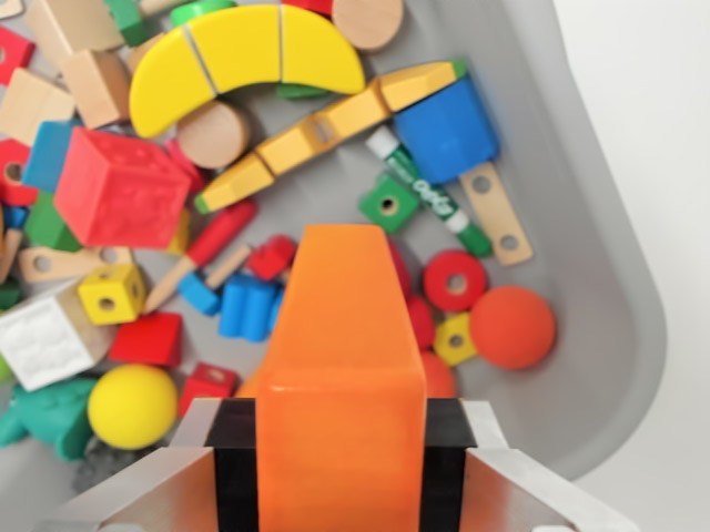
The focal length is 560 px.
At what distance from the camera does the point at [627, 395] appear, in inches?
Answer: 14 in
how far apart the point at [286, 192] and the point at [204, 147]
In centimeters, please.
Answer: 7 cm
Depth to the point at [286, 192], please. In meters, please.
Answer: 0.41 m
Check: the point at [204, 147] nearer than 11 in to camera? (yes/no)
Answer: no
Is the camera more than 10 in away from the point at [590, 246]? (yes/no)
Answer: yes
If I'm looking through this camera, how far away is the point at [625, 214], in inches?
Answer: 12 in
